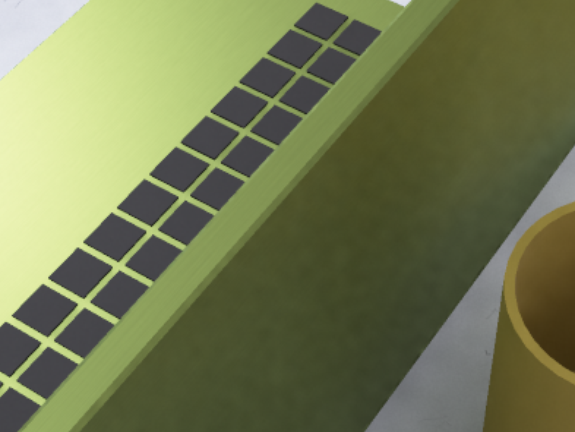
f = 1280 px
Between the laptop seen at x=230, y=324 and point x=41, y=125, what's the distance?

Around 10.9 inches

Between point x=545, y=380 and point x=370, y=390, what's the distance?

Around 3.0 inches

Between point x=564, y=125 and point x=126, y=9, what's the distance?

Around 7.7 inches

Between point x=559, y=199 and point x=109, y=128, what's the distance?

Around 6.9 inches

